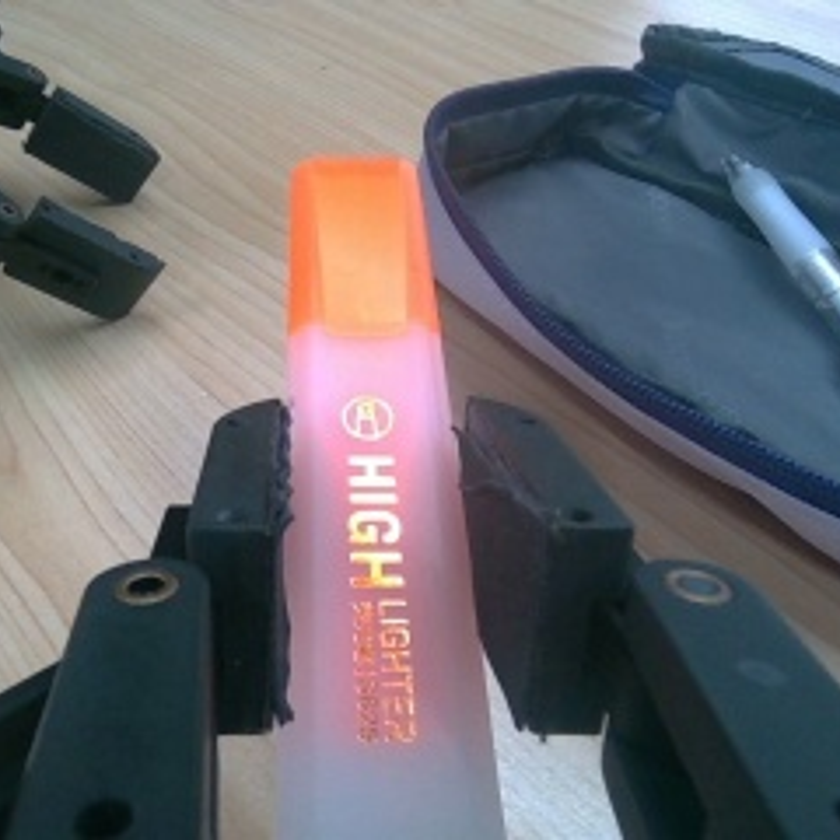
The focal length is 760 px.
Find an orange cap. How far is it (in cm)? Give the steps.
Position in the image: (358, 292)
Edges: (292, 246), (425, 246)
Apparent size = 425 - 292 = 133 px
Real size ≈ 2.1 cm
Distance = focal length * real size / apparent size = 760 * 2.1 / 133 = 12.0 cm
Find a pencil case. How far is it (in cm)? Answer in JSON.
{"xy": [596, 246], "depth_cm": 23.5}
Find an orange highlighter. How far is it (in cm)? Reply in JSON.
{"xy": [386, 764], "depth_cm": 7.7}
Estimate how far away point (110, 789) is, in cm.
4.9
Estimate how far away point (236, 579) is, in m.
0.07
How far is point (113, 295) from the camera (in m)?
0.22
